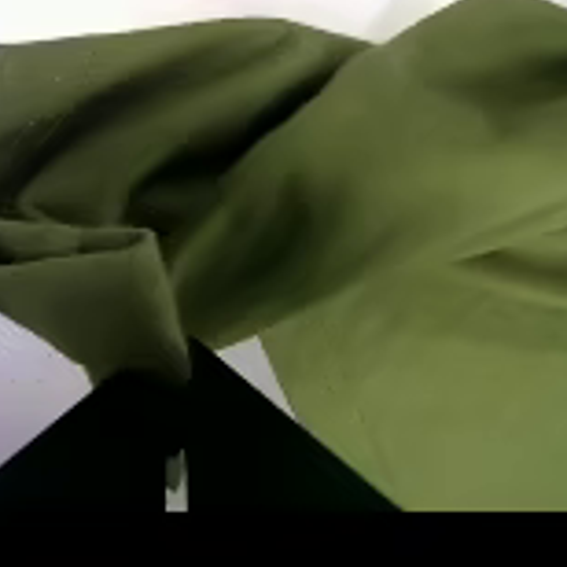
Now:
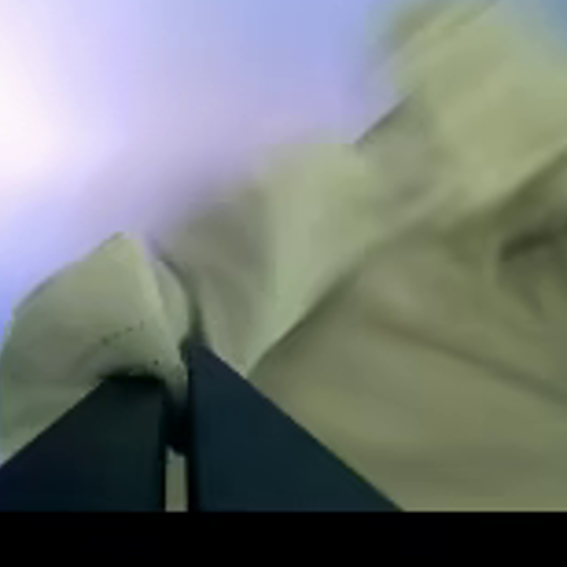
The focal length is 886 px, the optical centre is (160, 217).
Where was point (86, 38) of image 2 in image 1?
out of view
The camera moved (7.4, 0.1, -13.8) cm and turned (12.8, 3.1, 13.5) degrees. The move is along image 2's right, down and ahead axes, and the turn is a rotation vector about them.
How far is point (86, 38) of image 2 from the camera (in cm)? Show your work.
In image 1: out of view, so can't triangulate
Estimated depth ≈ 36.4 cm
